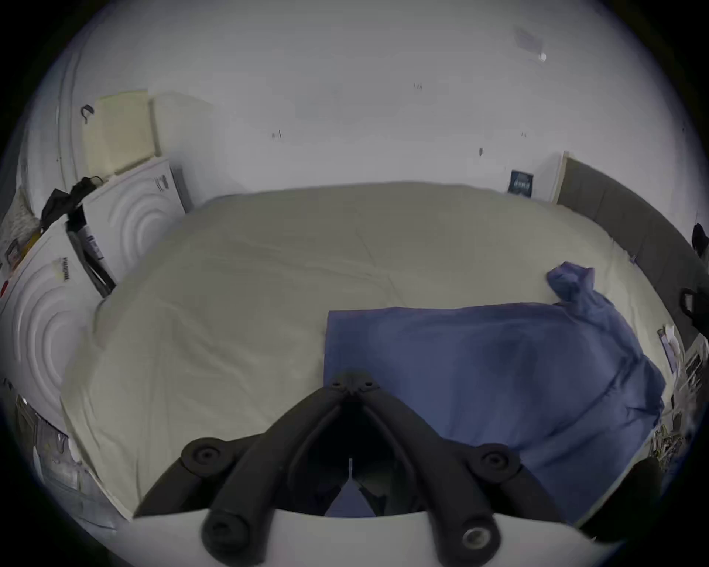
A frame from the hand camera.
Estimate how far from the lens pixel (521, 191) is.
34.2 in

Compute the depth of pixel (535, 235) in camera coordinates.
17.3 in

Need the farther of pixel (326, 296) and pixel (473, 195) from the camera.
Pixel (473, 195)

Where along the depth axis is pixel (391, 186), counting from the camera?
29.1 in

Quick one: depth of pixel (255, 249)?
15.7 in

what depth is pixel (199, 226) at
21.3 in

